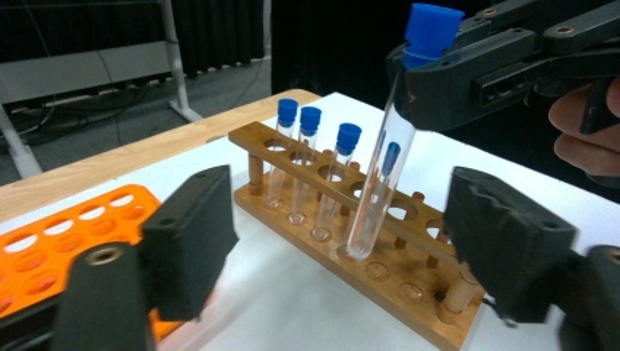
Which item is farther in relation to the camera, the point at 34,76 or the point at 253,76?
the point at 253,76

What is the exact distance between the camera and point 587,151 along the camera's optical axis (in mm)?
155

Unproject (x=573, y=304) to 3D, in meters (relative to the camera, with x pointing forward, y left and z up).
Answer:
(0.064, -0.054, -0.026)

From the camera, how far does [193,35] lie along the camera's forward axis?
7.007 feet

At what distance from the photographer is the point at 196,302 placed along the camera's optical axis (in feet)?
0.251

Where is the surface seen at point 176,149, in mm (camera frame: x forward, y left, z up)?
(447, 189, 37)

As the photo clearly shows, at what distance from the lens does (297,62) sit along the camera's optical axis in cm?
145.5

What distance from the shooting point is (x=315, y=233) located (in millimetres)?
289

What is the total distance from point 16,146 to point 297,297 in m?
1.640

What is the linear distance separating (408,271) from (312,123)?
0.146m

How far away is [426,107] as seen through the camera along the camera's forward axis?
0.341ft

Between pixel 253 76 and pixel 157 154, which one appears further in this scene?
pixel 253 76

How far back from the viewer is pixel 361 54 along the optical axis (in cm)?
120.6

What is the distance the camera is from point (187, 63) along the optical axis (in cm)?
218.8

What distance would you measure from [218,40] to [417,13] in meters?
2.477

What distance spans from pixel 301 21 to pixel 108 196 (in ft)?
4.167

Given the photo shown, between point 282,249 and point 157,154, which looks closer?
point 282,249
